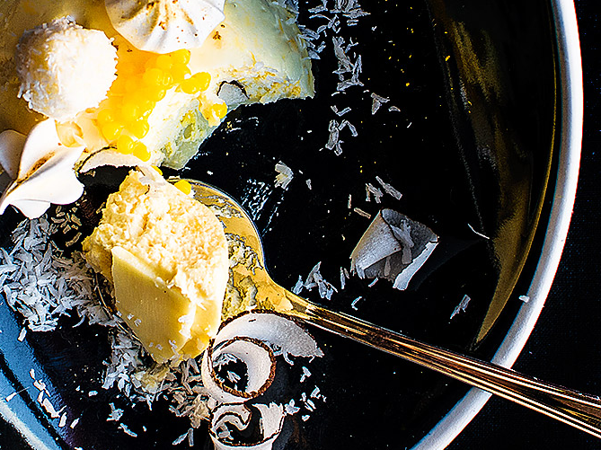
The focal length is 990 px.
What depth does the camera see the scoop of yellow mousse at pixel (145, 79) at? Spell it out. twenty-four centimetres
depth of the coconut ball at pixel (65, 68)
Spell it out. twenty-three centimetres
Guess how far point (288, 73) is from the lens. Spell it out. twenty-five centimetres
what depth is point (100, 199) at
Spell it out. twenty-seven centimetres
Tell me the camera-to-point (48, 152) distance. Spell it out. twenty-four centimetres
